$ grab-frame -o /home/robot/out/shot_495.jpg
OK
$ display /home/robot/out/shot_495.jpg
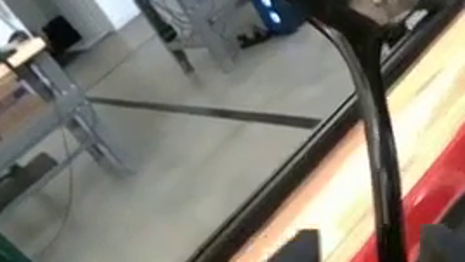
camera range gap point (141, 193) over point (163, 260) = 69 centimeters
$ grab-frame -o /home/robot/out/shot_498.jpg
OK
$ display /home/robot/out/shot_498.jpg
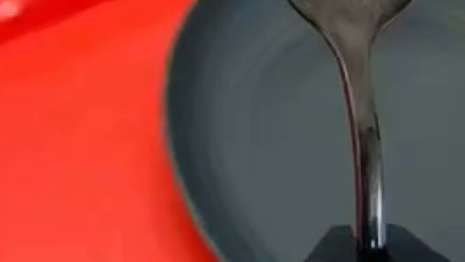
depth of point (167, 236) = 25 centimeters
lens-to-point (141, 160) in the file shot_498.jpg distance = 27 centimeters
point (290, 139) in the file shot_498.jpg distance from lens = 27 centimeters
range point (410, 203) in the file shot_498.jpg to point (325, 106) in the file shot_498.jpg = 6 centimeters
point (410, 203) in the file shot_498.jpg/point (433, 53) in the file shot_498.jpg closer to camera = point (410, 203) in the file shot_498.jpg
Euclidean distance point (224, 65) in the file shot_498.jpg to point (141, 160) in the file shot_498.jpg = 6 centimeters
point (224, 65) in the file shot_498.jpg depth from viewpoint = 28 centimeters
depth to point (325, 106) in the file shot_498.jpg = 28 centimeters
